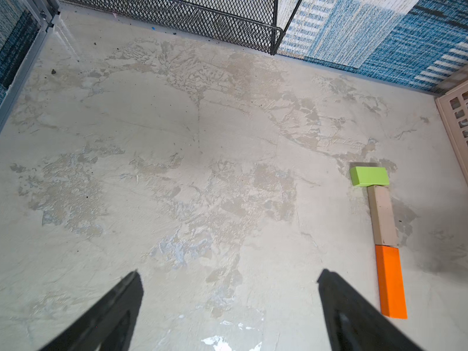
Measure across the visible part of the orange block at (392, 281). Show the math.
Physical size ≈ 3.4 cm
Endpoints: (378, 283), (402, 280)
Apparent size = sqrt((402 - 378)^2 + (283 - 280)^2) = 24 px
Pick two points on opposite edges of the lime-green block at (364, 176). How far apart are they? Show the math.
Physical size ≈ 6.4 cm
Endpoints: (351, 176), (387, 176)
Apparent size = 387 - 351 = 36 px
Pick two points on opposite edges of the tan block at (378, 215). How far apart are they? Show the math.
Physical size ≈ 3.5 cm
Endpoints: (371, 217), (393, 214)
Apparent size = sqrt((393 - 371)^2 + (217 - 214)^2) = 22 px
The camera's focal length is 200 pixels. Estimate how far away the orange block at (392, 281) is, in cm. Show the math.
Distance = focal length * physical size / apparent size = 200 * 3.4 / 24 = 28.3 cm
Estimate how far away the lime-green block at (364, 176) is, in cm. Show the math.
Distance = focal length * physical size / apparent size = 200 * 6.4 / 36 = 35.6 cm
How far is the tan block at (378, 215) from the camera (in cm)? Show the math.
Distance = focal length * physical size / apparent size = 200 * 3.5 / 22 = 31.8 cm
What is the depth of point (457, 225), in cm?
35.5
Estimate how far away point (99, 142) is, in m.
0.278
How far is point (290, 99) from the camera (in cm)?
36.7
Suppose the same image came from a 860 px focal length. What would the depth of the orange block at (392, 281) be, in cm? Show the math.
Distance = focal length * physical size / apparent size = 860 * 3.4 / 24 = 121.8 cm
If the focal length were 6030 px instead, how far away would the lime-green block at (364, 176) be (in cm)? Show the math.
Distance = focal length * physical size / apparent size = 6030 * 6.4 / 36 = 1072.0 cm
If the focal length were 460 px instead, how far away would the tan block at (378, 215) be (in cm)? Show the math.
Distance = focal length * physical size / apparent size = 460 * 3.5 / 22 = 73.2 cm
